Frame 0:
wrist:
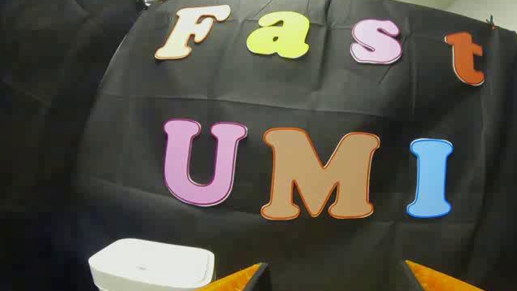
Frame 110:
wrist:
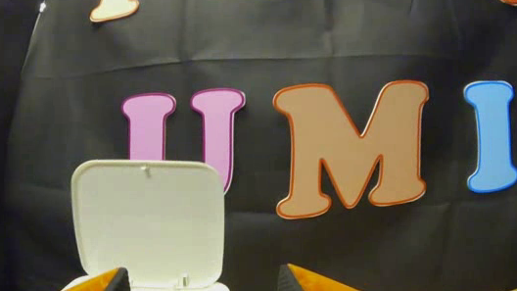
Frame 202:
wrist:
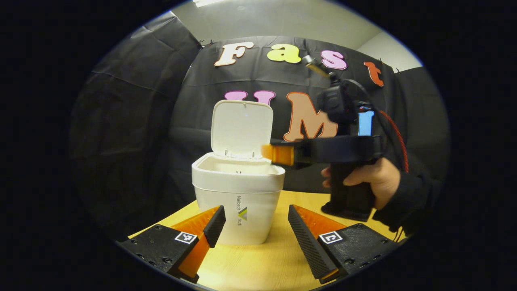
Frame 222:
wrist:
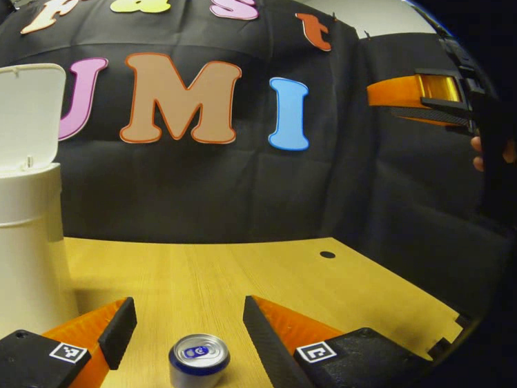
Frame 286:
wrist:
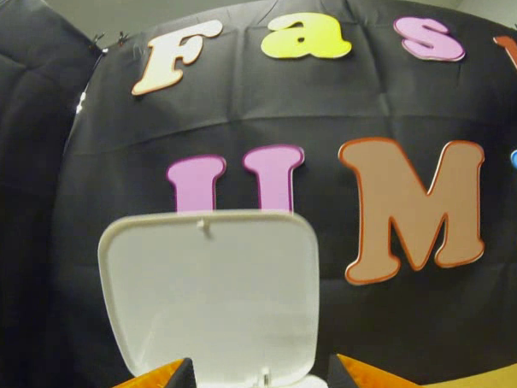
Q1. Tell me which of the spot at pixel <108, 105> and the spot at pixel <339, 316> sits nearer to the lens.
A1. spot at pixel <339, 316>

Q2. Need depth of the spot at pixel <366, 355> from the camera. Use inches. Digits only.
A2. 17.1

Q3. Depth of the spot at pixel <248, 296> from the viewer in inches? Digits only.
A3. 8.1

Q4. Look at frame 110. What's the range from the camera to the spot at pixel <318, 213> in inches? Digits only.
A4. 24.4

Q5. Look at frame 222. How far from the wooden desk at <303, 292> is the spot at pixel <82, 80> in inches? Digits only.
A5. 33.0

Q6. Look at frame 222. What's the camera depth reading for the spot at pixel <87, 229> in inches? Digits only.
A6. 19.4

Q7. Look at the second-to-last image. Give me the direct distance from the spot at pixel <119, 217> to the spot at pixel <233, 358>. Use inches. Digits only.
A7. 20.5

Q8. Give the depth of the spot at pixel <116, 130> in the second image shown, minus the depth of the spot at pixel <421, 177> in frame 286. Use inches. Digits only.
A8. 9.9

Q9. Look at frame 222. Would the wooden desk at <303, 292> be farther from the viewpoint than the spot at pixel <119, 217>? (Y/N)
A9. N.

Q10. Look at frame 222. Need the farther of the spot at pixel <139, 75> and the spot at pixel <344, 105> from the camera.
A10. spot at pixel <344, 105>

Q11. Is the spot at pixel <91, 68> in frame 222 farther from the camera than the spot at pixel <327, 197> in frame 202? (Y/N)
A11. N.

